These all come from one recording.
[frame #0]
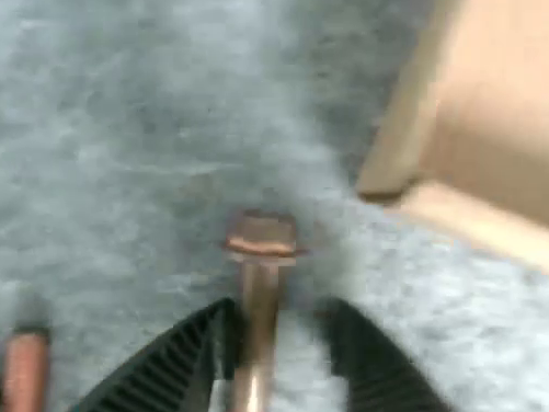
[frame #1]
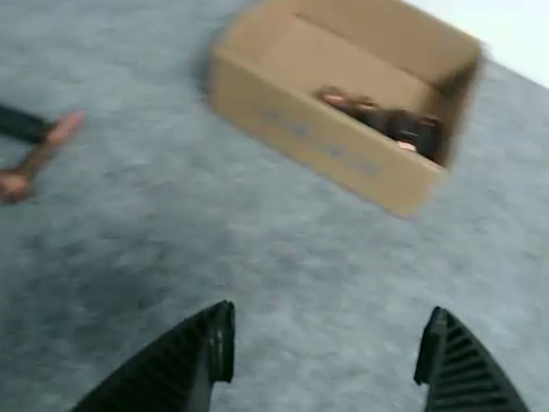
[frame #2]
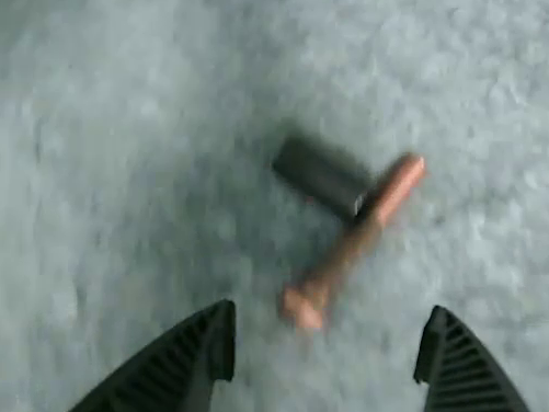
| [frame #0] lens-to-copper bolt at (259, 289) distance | 4.0 in |
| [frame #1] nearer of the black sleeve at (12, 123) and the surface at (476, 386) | the surface at (476, 386) |
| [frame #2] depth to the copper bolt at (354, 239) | 6.7 in |
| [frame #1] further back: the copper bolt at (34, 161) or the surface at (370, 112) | the surface at (370, 112) |
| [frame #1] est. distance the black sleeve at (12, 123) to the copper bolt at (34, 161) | 1.0 in |
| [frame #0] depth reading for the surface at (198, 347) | 3.8 in |
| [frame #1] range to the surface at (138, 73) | 12.7 in |
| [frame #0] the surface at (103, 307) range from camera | 4.2 in |
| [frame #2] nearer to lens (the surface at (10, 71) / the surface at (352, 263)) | the surface at (352, 263) |
